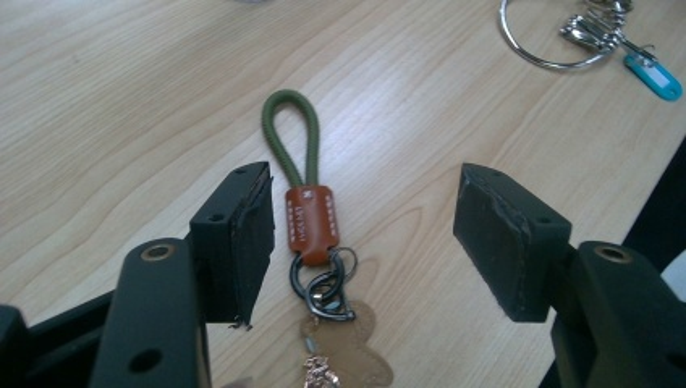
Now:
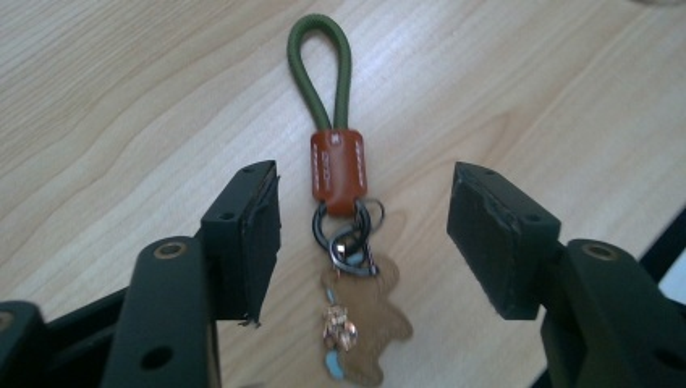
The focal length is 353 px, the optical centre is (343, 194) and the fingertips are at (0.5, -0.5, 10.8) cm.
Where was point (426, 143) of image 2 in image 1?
[391, 194]
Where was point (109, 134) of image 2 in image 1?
[94, 202]
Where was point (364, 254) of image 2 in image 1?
[341, 301]
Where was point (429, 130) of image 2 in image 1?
[393, 182]
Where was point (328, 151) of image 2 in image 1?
[301, 206]
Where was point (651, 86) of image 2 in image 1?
[577, 137]
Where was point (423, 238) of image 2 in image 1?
[395, 283]
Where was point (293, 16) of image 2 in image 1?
[266, 92]
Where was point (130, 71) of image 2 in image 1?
[117, 145]
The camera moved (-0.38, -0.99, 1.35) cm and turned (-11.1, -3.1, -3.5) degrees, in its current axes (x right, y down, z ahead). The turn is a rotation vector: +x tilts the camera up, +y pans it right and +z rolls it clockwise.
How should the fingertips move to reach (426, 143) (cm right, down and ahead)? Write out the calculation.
Same point in image 1: (391, 194)
Lens distortion: small
Without the rotation = (391, 194) rotated by (11.1, 3.1, 3.5) degrees = (414, 128)
Parallax in y = 128 - 143 = -15 px
Pixels from centre = 128 - 194 = -66 px
Depth = (focal length × move down - pixels from centre × move ahead) / parallax = (353 × (-0.99) - (-66) × 1.35) / (-15) = (-349.47 - (-89.1)) / (-15) = -260.37 / (-15) = 17.4 cm
Right of the camera = (x - centre x) × depth / focal length = (426 - 343) × 17.4 / 353 = 4.1 cm
Down from the camera = (y - centre y) × depth / focal length = (143 - 194) × 17.4 / 353 = -2.5 cm
Offset = (right, down, depth) - fingertips = (4.1, -2.5, 17.4) - (0.5, -0.5, 10.8) = (3.6, -2.0, 6.6) cm
Would closing now pinch that exact spot? no
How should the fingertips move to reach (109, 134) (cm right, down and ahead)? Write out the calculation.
Same point in image 1: (94, 202)
Lens distortion: small
Without the rotation = (94, 202) rotated by (11.1, 3.1, 3.5) degrees = (119, 119)
Parallax in y = 119 - 134 = -15 px
Pixels from centre = 119 - 194 = -75 px
Depth = (focal length × move down - pixels from centre × move ahead) / parallax = (353 × (-0.99) - (-75) × 1.35) / (-15) = (-349.47 - (-101.25)) / (-15) = -248.22 / (-15) = 16.5 cm
Right of the camera ≈ -11.1 cm
Down from the camera ≈ -2.8 cm
Offset = (right, down, depth) - fingertips = (-11.1, -2.8, 16.5) - (0.5, -0.5, 10.8) = (-11.6, -2.3, 5.7) cm
Would closing now pinch that exact spot? no
